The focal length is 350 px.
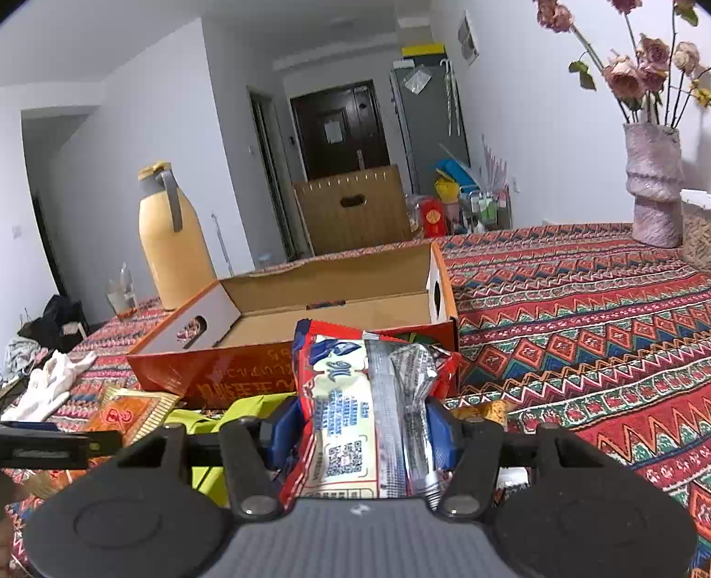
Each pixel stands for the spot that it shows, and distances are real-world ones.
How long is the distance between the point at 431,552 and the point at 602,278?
1.612ft

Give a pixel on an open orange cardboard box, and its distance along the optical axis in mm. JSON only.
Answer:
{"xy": [212, 372], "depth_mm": 280}

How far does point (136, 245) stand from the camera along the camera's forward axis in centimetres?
293.6

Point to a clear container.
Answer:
(705, 233)

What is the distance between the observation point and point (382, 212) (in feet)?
4.067

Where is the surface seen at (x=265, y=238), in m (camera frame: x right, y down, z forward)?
(-0.869, -0.499, 3.264)

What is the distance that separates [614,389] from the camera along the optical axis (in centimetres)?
21.0

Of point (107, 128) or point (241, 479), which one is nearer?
point (241, 479)

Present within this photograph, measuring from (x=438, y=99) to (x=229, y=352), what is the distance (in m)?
3.059

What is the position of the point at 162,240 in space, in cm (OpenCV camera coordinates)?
(-38.5, -10.4, 61.3)

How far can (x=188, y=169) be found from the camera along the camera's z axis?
103.96 inches

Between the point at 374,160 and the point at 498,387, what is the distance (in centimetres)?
472.1

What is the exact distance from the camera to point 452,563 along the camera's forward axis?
0.038 meters

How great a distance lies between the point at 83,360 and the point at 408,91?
3.022 metres

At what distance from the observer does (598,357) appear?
0.251 metres

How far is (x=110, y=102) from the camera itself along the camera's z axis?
2397mm

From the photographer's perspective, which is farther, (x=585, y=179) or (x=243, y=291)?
(x=585, y=179)

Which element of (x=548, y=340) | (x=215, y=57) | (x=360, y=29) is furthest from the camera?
(x=360, y=29)

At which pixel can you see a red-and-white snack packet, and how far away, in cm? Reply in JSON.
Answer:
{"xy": [355, 405], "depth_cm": 11.8}

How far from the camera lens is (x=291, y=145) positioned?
435.0cm
